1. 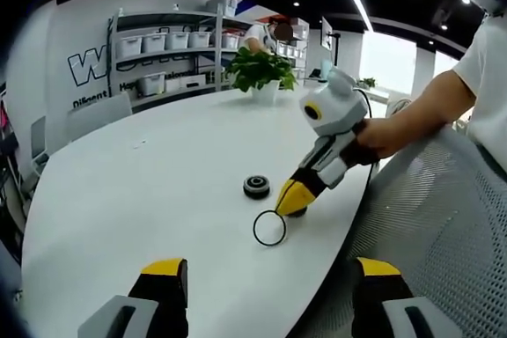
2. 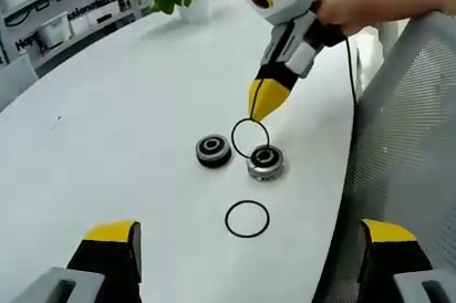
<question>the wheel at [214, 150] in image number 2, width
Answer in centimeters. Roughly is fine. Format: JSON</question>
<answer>{"value_cm": 4}</answer>
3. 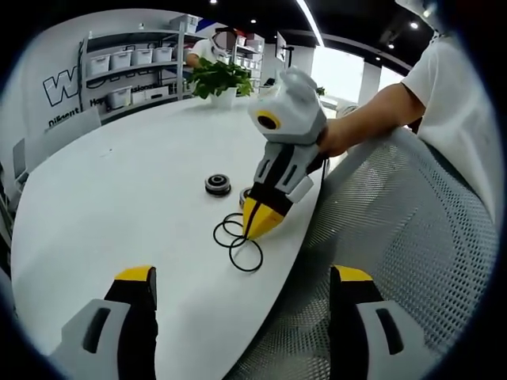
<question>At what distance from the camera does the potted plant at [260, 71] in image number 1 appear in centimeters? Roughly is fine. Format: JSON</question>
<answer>{"value_cm": 80}</answer>
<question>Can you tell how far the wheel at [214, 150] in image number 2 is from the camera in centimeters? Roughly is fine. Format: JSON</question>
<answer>{"value_cm": 27}</answer>
